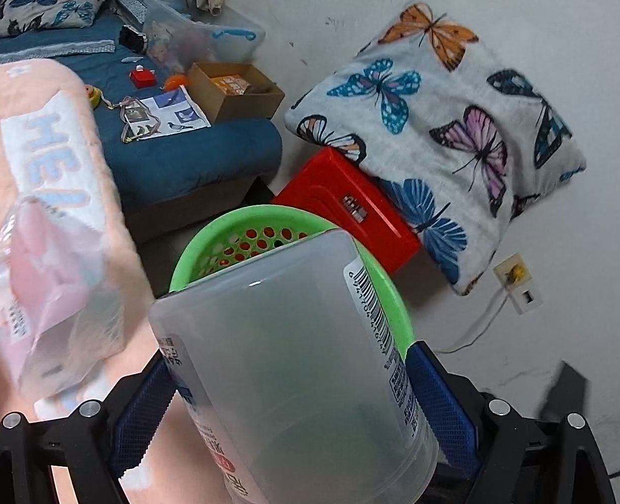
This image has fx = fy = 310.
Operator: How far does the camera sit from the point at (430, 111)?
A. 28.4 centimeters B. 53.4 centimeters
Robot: B
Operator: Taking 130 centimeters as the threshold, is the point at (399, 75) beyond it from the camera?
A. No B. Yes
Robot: A
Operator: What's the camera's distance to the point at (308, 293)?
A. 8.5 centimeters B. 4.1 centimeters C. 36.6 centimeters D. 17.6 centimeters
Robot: A
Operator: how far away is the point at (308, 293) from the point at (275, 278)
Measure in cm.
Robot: 1.0 centimeters
